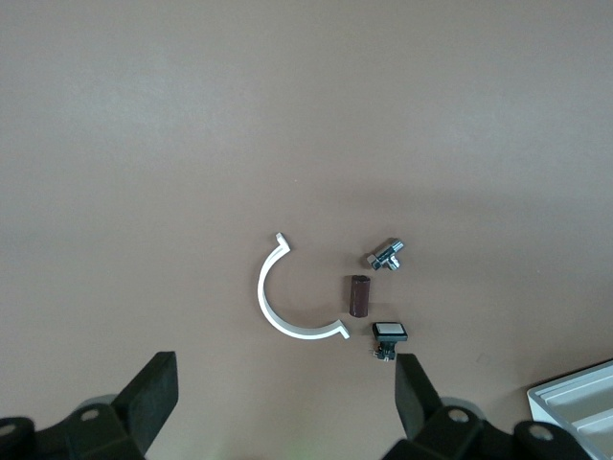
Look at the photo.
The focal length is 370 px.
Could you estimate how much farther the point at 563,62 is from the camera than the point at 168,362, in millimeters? 394
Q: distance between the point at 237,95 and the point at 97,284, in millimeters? 355
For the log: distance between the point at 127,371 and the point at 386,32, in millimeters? 652
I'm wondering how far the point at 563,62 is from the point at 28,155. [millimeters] 779
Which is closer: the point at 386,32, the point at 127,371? point at 386,32
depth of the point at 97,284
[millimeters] 565
